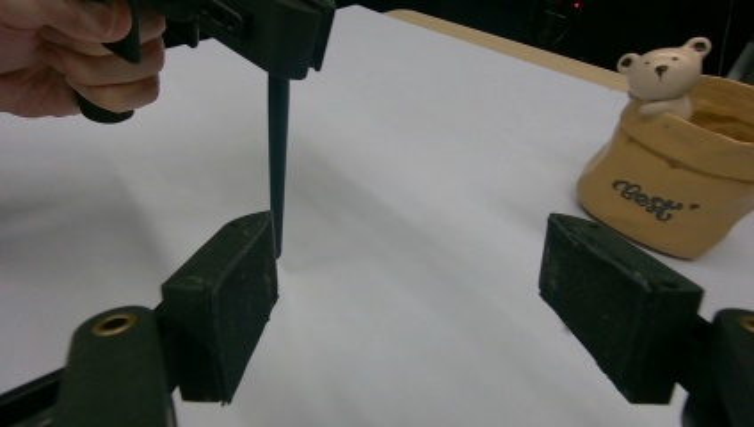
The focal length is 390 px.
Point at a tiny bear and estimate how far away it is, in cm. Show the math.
Pixel: (664, 72)
Endpoints: (662, 49), (678, 116)
Size in the image = √((678 - 662)² + (116 - 49)²) = 69 px
Physical size ≈ 3.3 cm
Distance from the camera = focal length · physical size / size in the image = 390 · 3.3 / 69 = 18.7 cm
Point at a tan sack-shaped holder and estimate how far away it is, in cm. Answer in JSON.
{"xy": [665, 182], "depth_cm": 19.5}
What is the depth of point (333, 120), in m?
0.34
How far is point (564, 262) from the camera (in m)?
0.09
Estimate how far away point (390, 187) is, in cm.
26.6
